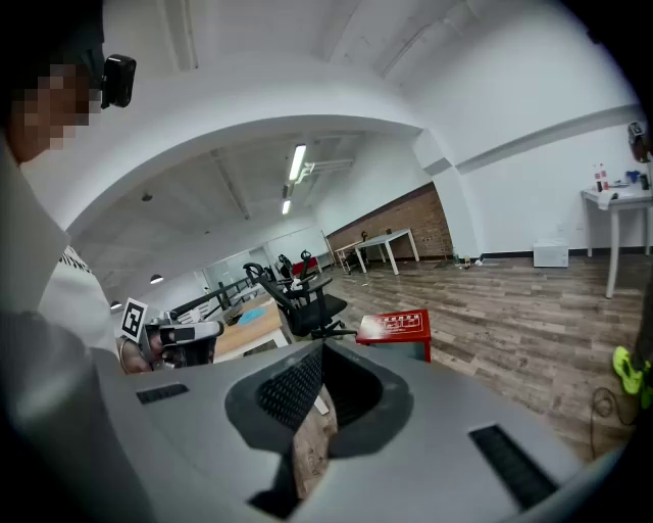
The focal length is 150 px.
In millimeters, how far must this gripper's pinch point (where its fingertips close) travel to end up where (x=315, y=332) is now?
1777

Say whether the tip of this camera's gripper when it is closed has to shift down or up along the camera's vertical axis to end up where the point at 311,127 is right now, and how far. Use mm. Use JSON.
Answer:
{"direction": "up", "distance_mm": 1377}

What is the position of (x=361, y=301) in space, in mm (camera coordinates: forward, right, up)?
(2363, 567, -587)

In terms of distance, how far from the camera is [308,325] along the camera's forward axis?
1.33m

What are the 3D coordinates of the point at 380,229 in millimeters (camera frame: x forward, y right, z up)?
(3892, 1435, 936)

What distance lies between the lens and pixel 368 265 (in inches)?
180.12

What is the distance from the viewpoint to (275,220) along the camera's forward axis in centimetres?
615.0

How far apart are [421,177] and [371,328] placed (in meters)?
2.76

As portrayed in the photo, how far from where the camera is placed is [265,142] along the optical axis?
2356 millimetres

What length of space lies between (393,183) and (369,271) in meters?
2.15

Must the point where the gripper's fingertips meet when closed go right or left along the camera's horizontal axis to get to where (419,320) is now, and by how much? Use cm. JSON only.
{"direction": "right", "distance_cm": 45.6}

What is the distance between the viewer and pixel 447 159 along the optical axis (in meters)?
1.57

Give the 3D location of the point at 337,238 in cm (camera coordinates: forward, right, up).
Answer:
(633.0, 47.5, 108.9)

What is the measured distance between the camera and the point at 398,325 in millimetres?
686

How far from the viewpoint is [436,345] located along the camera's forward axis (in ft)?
3.22

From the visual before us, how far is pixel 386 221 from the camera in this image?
358.3cm

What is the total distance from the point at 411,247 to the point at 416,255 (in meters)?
0.22

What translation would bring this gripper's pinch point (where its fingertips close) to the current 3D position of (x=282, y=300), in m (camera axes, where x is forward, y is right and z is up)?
(1.143, -0.360, -0.250)

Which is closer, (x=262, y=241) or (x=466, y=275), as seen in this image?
(x=466, y=275)

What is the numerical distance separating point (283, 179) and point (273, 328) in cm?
465.3

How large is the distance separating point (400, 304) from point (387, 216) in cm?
243.8

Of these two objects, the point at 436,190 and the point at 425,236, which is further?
the point at 425,236

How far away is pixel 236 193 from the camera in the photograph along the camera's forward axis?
3.84 m

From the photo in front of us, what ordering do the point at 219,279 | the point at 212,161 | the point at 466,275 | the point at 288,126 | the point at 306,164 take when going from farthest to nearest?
the point at 219,279, the point at 306,164, the point at 212,161, the point at 466,275, the point at 288,126

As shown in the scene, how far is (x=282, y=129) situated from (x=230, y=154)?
191.5 centimetres

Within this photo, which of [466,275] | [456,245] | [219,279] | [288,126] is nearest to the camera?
[288,126]

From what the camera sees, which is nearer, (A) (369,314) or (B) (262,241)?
(A) (369,314)
